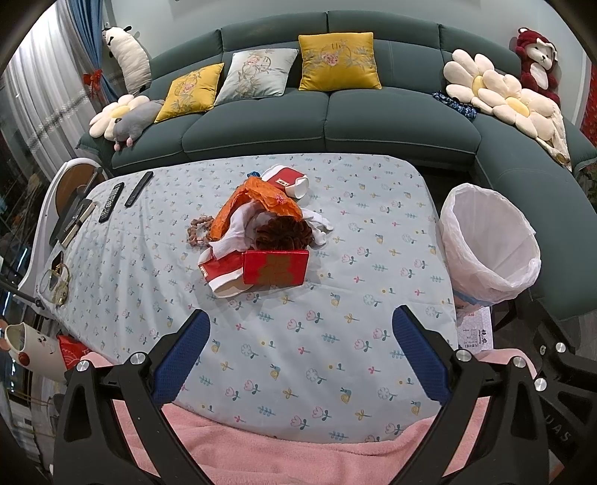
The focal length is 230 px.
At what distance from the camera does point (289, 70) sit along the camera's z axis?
3.336 feet

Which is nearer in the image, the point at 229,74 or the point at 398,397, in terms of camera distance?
the point at 398,397

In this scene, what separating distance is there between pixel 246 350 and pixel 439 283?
0.310m

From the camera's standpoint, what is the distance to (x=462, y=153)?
0.753m

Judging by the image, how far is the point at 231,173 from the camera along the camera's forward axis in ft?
1.848

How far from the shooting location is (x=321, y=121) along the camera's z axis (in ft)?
2.791

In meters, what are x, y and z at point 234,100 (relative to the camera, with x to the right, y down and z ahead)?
(-0.355, -0.779, 1.056)

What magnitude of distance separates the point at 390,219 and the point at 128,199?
2.431 ft

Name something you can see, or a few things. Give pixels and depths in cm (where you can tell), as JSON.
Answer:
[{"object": "long teal sofa", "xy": [328, 123], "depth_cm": 84.0}, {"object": "bench", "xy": [336, 336], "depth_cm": 29.4}, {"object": "pink towel", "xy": [299, 459]}]

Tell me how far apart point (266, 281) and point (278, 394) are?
0.167m

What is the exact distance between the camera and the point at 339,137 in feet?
2.797

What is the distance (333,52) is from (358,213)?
106.2cm

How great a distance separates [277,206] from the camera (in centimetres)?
33.1

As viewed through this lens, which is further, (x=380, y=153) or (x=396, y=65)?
(x=396, y=65)

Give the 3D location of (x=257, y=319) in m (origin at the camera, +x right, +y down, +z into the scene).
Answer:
(-0.062, 0.115, 0.322)

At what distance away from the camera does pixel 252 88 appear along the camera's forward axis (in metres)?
0.997

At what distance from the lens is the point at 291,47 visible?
1.012m

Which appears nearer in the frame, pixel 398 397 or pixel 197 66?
pixel 398 397
